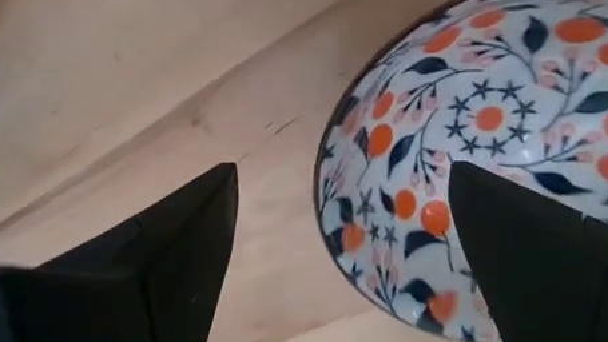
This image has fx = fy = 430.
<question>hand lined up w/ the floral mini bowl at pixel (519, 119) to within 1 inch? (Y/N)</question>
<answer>N.</answer>
